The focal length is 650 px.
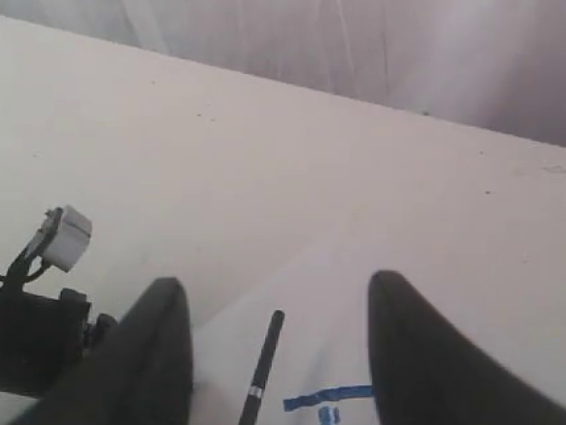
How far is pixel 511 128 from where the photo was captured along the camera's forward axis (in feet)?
2.314

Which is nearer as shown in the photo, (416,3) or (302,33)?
(416,3)

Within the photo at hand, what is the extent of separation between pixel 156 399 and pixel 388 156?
0.524m

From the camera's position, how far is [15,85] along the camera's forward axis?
81.4 centimetres

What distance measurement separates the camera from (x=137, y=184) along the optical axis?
643 millimetres

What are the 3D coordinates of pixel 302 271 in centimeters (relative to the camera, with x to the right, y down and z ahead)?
(1.6, 4.7, 53.4)

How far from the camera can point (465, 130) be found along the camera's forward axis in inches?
23.74

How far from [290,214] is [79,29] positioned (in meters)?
0.700

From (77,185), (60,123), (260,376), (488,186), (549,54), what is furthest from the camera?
(60,123)

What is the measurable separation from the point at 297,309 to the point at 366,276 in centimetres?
6.0

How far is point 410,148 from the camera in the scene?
602 millimetres

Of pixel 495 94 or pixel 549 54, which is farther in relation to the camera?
pixel 495 94

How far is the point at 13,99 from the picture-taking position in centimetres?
79.1

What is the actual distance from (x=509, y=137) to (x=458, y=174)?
0.207ft

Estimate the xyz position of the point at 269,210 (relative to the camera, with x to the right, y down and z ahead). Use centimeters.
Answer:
(-1.2, -0.2, 58.4)

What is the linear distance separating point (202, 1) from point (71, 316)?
54.0 cm

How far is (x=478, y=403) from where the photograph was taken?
0.078 m

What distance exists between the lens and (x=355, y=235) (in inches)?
21.58

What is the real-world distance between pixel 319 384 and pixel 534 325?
0.154 meters

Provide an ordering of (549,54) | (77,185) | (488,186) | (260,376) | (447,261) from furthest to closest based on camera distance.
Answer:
(77,185)
(549,54)
(488,186)
(447,261)
(260,376)

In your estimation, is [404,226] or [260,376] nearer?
[260,376]

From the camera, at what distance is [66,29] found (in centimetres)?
111.6

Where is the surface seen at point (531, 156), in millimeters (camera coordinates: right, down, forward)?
(213, -49, 567)
